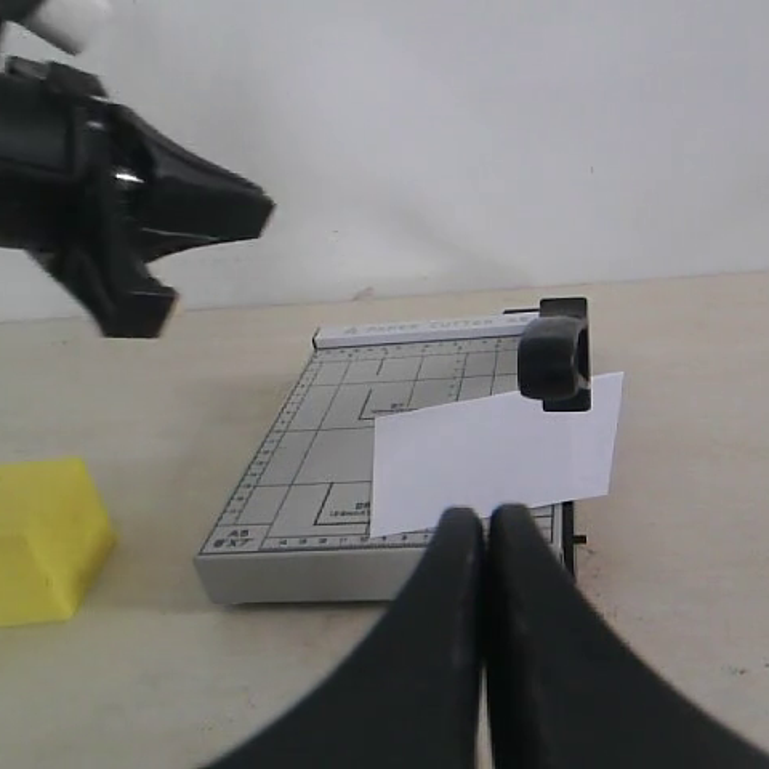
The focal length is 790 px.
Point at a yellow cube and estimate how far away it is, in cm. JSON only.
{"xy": [45, 524], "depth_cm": 39.6}
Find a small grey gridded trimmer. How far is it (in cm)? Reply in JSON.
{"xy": [287, 540], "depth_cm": 38.6}
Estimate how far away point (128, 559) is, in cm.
44.9
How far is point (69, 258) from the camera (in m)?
0.30
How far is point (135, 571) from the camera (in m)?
0.44
